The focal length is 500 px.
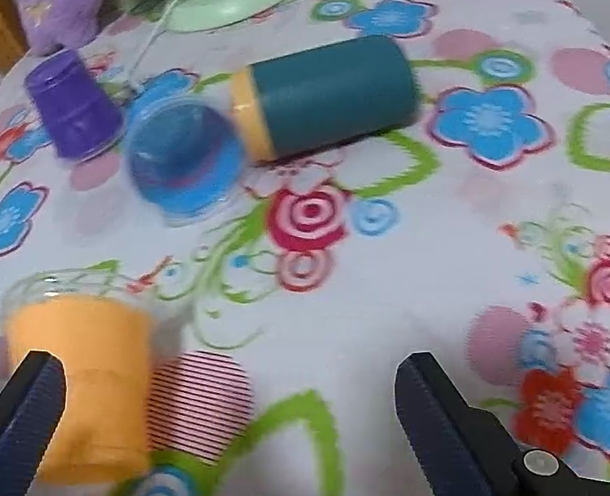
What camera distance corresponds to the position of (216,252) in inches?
11.04

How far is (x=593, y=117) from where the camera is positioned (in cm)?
27.9

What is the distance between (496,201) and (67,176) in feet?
1.060

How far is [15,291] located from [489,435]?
0.315 m

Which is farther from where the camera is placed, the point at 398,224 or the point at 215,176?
the point at 215,176

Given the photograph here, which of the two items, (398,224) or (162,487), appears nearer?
(162,487)

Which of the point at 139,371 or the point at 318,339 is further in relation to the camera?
the point at 318,339

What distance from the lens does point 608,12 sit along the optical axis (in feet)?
1.919

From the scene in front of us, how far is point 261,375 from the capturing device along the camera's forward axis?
0.224m

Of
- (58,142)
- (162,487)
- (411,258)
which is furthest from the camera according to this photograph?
(58,142)

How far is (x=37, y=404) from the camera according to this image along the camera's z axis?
0.091 meters

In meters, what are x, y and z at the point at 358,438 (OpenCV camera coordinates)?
(0.023, 0.077, 0.195)

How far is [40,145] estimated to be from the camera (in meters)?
0.428

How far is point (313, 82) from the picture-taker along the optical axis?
0.283 metres

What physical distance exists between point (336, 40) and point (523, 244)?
262mm

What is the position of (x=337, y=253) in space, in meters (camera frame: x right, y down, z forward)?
(0.017, 0.003, 0.260)

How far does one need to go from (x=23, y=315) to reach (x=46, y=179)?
0.237 m

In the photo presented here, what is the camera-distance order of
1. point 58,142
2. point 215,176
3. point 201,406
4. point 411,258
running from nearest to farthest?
point 201,406
point 411,258
point 215,176
point 58,142

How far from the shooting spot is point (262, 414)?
212 mm

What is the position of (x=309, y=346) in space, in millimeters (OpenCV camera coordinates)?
(3, 45, 228)

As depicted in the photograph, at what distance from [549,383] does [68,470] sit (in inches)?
7.79

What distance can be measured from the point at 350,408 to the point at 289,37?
34.6 centimetres

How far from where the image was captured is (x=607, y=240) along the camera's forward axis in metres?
0.222
